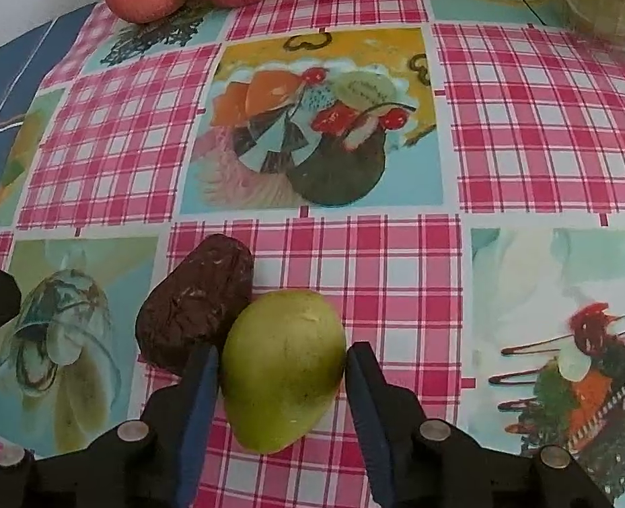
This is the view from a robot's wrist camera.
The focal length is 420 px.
Question: The dark avocado @ column 192, row 307: more than 5.8 centimetres from the lens or not? Answer in JSON.
Answer: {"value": true}

Question: The green pear @ column 283, row 371: more than 20 centimetres from the lens or not? Answer in JSON.
Answer: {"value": false}

Question: The surface at column 271, row 325: more than 6 centimetres from the lens or not? Answer in JSON.
Answer: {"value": true}

Question: The table @ column 576, row 122: more than 30 centimetres from the lens or not? Answer in JSON.
Answer: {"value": false}

Question: The surface at column 458, row 452: more than 9 centimetres from the lens or not? Answer in JSON.
Answer: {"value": false}

Question: The surface at column 558, row 363: more than 27 centimetres from the lens or not? Answer in JSON.
Answer: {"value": false}

